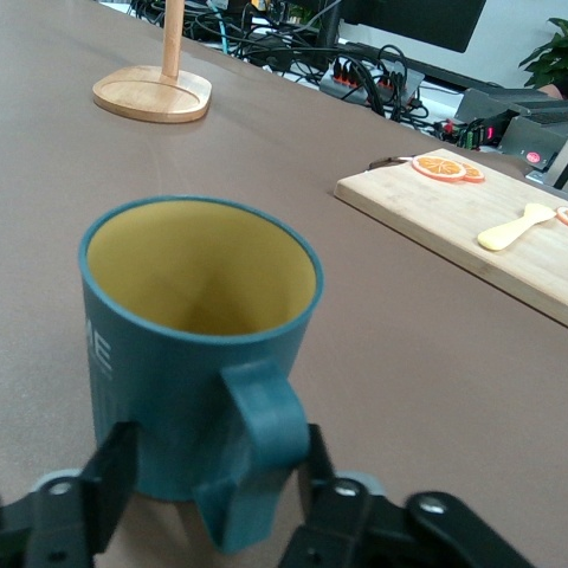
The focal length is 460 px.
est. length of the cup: 12 centimetres
